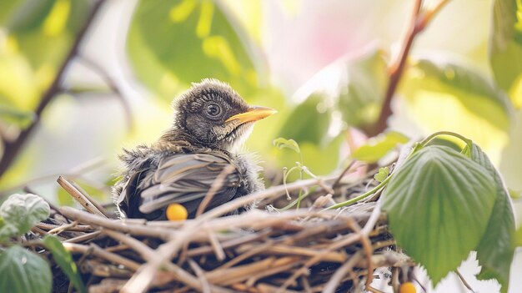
Prompt: From the camera's point of view, which is nearer: the brown stick at [80, 197] or the twig at [116, 224]?
Response: the twig

Prompt: What's the spatial distance between the green leaf at [439, 207] and the twig at [116, 224]?
Response: 0.128 m

Prompt: Ignore everything else; how wide is the green leaf at [439, 207]?
Response: 0.052 m

Prompt: What's the real length of the brown stick at [80, 197], longest dimension?
Response: 0.029 m

Prompt: Quick check: width of the twig at [116, 224]?
Response: 0.004 m

Prompt: How wide does the hand have to open to take the brown stick at [80, 197]?
Response: 0.004 m

Prompt: Quick one: is the baby bird under 0.02 m wide?
Response: no

